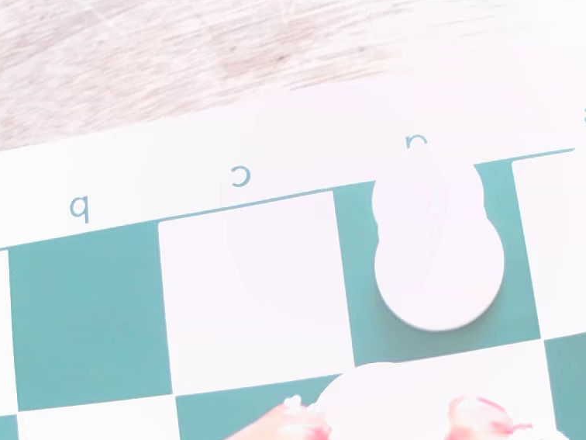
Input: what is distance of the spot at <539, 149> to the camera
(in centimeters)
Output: about 19.2 centimeters
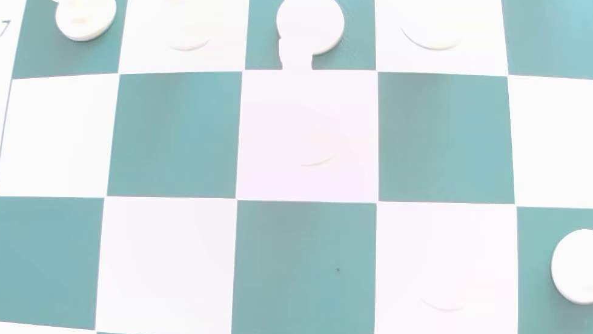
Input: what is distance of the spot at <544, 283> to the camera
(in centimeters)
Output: about 18.7 centimeters
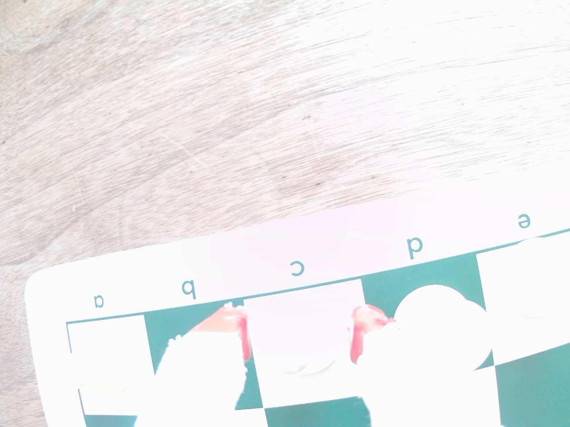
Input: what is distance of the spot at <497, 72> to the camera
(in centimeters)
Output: about 15.2 centimeters
